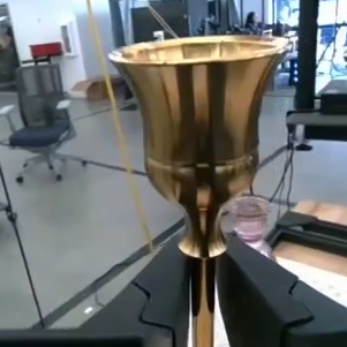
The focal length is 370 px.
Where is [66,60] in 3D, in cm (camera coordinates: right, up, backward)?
(-184.2, 193.6, -638.5)

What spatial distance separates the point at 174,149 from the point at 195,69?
0.017m

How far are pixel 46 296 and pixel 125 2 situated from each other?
485.5cm

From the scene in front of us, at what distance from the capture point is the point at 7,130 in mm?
4134

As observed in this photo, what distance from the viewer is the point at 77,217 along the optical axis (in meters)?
2.728

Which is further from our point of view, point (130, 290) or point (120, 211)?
point (120, 211)

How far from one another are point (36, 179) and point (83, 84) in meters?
3.414

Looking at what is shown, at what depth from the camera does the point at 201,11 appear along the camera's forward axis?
199.55 inches

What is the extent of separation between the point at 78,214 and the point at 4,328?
1114 mm

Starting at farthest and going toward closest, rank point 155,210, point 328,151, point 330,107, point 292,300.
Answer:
point 328,151, point 155,210, point 330,107, point 292,300

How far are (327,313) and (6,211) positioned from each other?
10.214 feet

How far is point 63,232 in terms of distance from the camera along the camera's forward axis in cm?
252.3

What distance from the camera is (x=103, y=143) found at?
14.494 ft

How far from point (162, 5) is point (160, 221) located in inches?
117.65

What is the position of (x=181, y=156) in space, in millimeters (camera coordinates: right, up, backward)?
(2, 4, -80)

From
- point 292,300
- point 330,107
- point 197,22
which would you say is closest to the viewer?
point 292,300

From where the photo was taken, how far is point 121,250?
7.428ft

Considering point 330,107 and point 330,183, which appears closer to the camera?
point 330,107

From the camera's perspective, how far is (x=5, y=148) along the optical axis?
4.280m

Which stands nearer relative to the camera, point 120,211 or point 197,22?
point 120,211

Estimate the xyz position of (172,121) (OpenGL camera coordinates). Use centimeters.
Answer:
(0.0, 1.1, -7.7)

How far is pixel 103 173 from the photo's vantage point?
11.464 feet

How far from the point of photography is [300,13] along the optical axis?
3.163ft
